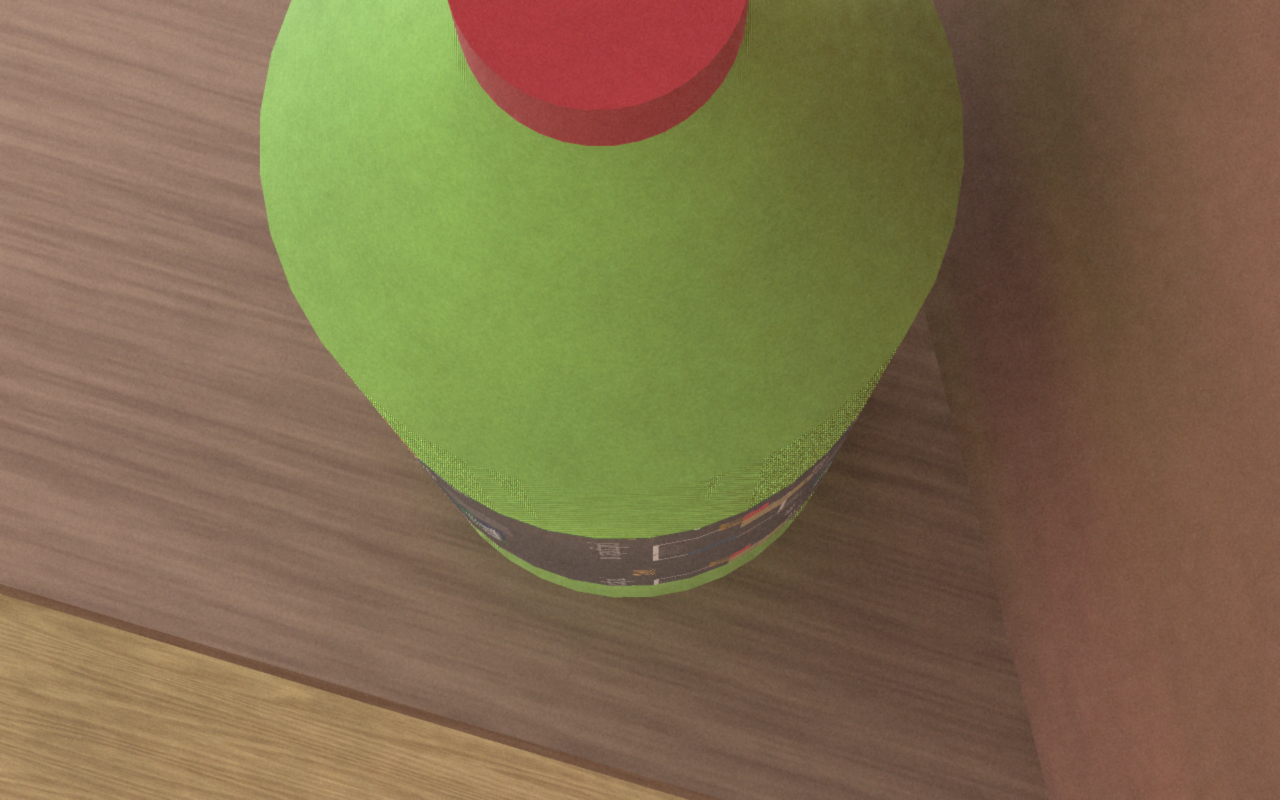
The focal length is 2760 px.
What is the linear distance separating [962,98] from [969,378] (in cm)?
8.4

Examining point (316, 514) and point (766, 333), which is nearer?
point (766, 333)

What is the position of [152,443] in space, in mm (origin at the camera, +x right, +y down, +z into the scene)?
(-101, 9, 573)

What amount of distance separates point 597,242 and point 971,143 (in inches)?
7.11

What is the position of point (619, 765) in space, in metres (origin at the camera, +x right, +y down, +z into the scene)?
(-0.004, 0.075, 0.564)

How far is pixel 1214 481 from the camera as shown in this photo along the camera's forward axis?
1.130 ft

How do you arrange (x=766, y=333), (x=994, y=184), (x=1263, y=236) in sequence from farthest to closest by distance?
(x=994, y=184), (x=766, y=333), (x=1263, y=236)

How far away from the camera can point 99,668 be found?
1255 mm

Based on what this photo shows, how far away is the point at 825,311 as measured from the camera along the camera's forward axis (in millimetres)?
324

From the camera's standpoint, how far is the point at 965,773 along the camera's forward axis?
22.19 inches

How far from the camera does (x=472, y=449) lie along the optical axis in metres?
0.336

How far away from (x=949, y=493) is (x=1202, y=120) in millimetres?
268

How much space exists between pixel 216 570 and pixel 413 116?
0.283m

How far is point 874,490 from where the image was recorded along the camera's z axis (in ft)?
1.874

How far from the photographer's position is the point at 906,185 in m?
0.328

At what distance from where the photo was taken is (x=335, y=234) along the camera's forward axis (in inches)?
12.85

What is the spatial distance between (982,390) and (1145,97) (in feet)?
0.629

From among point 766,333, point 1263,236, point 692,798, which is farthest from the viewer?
point 692,798

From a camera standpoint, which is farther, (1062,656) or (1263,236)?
(1062,656)

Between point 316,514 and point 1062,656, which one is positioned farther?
point 316,514

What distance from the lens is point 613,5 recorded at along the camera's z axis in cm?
26.5

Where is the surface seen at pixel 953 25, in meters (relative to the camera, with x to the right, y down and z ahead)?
(0.052, -0.062, 0.456)

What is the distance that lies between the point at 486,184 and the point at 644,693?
0.927ft
